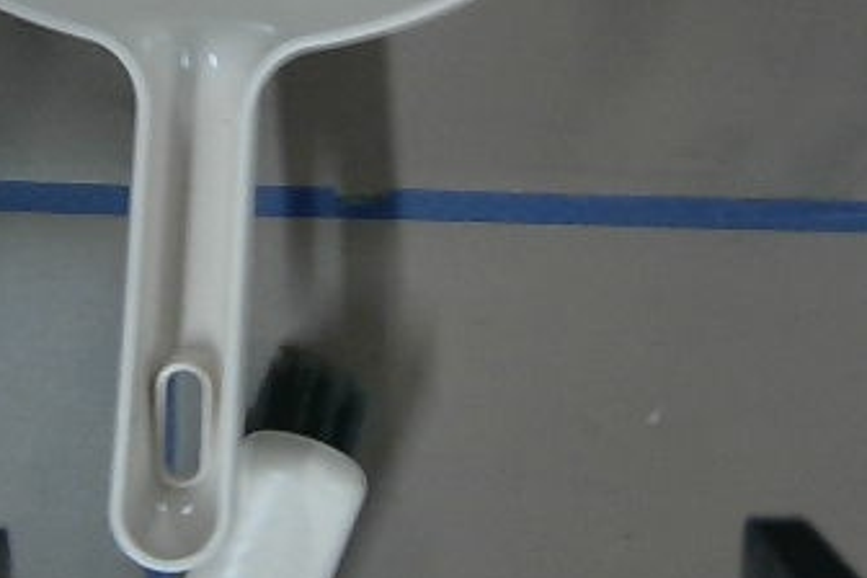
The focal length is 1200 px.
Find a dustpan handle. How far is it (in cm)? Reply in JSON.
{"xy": [179, 434], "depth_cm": 31.5}
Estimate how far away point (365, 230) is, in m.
0.369
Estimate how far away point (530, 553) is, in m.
0.389
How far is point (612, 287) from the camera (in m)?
0.368
